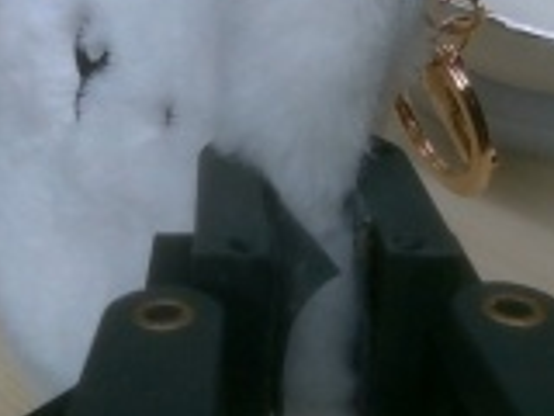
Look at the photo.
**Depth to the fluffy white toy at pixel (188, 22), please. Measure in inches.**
I'd estimate 5 inches.

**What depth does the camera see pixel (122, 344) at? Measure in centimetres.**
7 centimetres from the camera.

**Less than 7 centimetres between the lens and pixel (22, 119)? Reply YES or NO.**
NO.

